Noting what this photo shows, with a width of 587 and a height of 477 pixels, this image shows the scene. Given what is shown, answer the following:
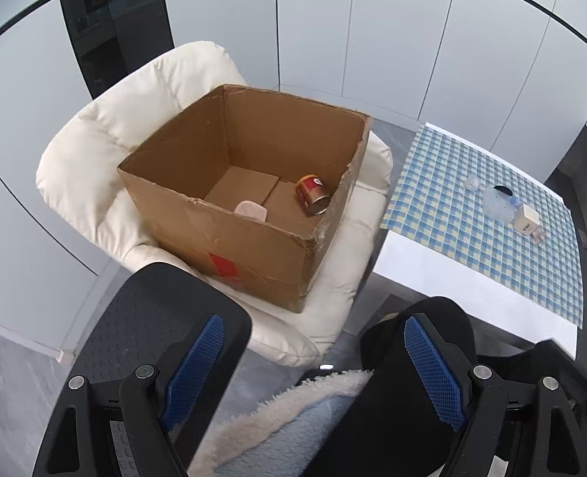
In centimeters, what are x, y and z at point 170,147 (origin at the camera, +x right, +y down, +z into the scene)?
(-20.8, -15.2, 39.9)

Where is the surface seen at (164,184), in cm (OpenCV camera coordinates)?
(-22.4, -9.3, 42.2)

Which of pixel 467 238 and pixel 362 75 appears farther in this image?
pixel 362 75

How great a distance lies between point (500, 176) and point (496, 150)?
881 millimetres

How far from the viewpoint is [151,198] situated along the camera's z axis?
1.027 ft

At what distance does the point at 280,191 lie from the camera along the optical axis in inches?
22.54

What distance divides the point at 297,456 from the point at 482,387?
259mm

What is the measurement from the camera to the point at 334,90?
140.4 centimetres

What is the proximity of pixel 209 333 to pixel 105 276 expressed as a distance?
1086 millimetres

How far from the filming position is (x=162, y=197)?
0.297 m

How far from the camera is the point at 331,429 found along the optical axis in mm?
253

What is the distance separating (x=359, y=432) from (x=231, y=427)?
0.148 meters

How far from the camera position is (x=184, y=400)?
7.0 cm

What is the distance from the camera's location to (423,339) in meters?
0.088

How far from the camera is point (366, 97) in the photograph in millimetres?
1343

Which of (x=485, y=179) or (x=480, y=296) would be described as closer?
(x=480, y=296)

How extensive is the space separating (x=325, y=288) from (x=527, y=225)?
19.16 inches

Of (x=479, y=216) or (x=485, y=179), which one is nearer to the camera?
(x=479, y=216)

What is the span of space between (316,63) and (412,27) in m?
0.593

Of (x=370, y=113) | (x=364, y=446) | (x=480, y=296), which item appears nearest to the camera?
(x=364, y=446)

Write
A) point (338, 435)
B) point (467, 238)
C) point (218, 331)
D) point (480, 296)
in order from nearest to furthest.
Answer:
point (218, 331)
point (338, 435)
point (480, 296)
point (467, 238)

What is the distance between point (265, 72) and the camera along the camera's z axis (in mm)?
1343

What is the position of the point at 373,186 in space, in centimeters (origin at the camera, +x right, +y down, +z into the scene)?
(18.2, -11.9, 58.4)
